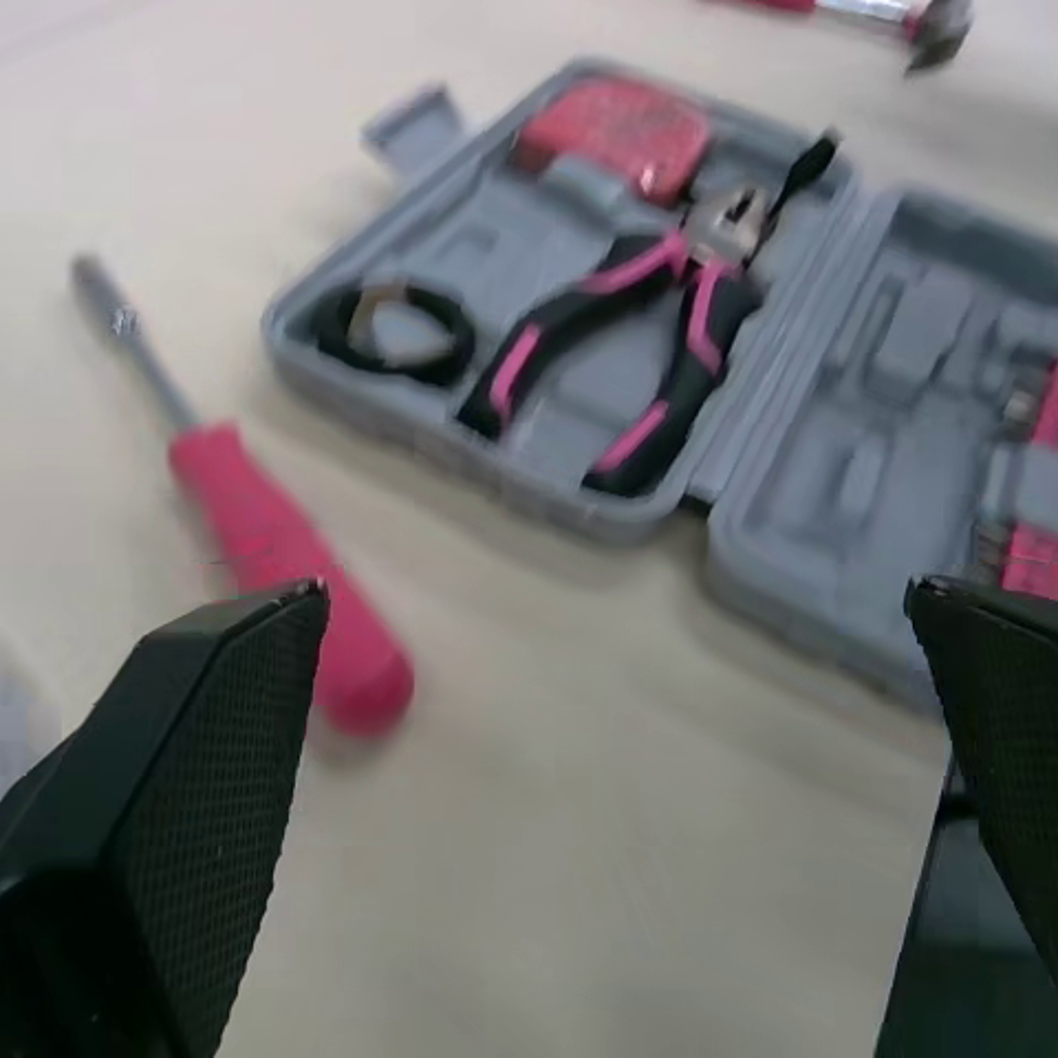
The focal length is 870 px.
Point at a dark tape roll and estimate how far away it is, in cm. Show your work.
Position in the image: (342, 320)
Edge pixels: (313, 313), (475, 345)
Apparent size = √((475 - 313)² + (345 - 313)²) = 165 px
Actual size ≈ 4.5 cm
Depth = focal length × actual size / apparent size = 870 × 4.5 / 165 = 23.7 cm
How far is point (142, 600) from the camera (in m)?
0.198
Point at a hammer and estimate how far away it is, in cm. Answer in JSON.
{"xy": [931, 38], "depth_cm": 43.9}
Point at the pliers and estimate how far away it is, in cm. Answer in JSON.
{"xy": [704, 254], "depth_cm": 27.7}
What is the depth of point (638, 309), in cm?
26.8
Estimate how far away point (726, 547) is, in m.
0.201
